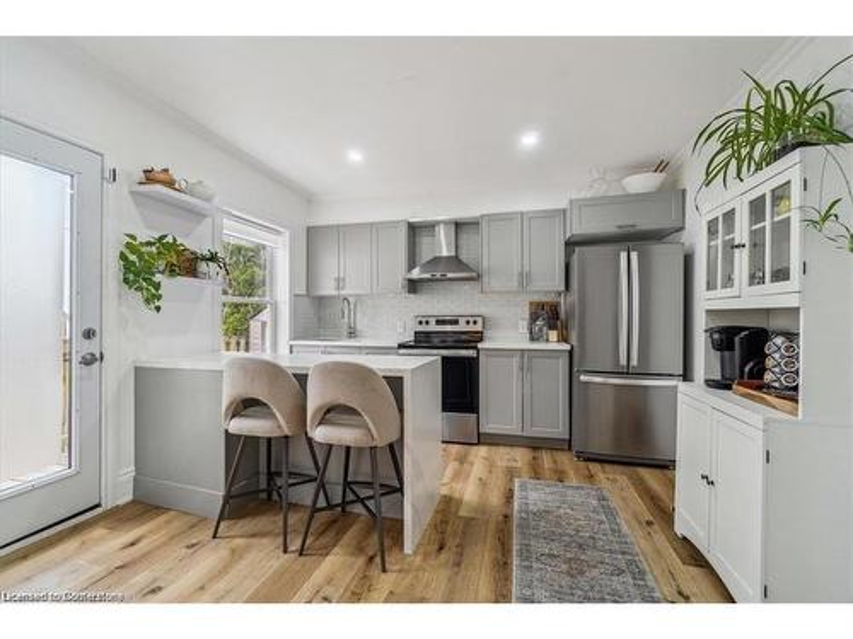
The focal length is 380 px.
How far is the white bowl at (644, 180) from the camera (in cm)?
325.1
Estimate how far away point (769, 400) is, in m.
1.563
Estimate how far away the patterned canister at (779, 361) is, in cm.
165.0
